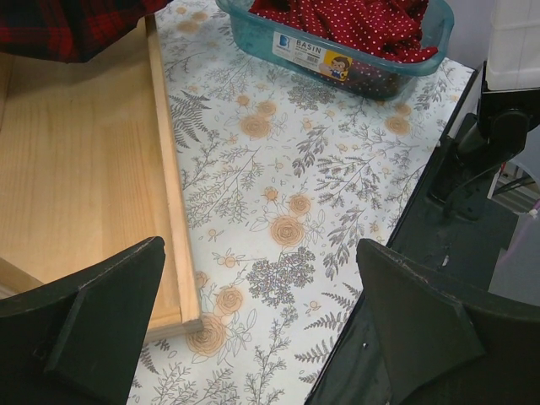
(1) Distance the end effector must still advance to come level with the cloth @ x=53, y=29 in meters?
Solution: 0.332m.
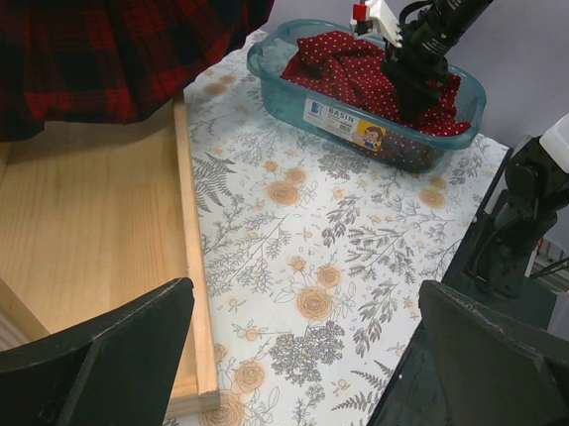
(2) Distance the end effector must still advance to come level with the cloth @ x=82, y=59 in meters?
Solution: 0.348m.
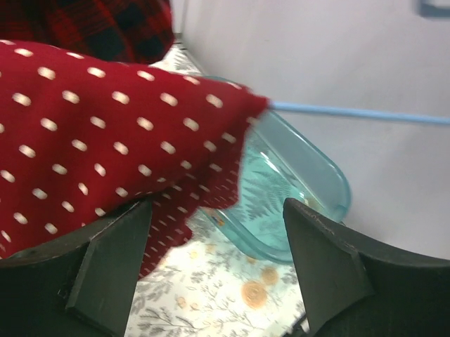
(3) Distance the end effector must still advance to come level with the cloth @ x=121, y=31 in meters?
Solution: 0.296m.
